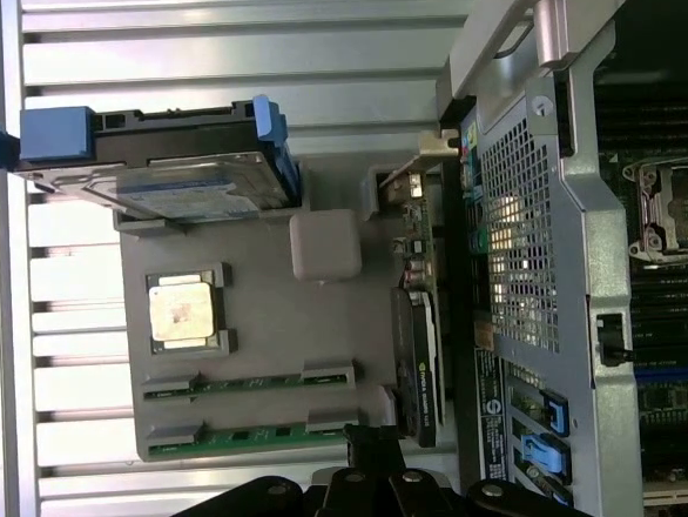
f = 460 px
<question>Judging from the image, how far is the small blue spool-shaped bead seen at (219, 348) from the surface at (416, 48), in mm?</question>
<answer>Not found.</answer>
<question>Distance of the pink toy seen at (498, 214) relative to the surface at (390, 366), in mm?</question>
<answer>Not found.</answer>
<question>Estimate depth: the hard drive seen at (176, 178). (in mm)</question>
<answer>Approximately 210 mm.</answer>
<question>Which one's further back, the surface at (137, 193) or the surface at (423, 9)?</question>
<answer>The surface at (423, 9).</answer>
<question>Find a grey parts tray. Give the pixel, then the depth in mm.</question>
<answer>(270, 337), 329 mm</answer>
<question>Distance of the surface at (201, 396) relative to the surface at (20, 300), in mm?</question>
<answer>Approximately 151 mm.</answer>
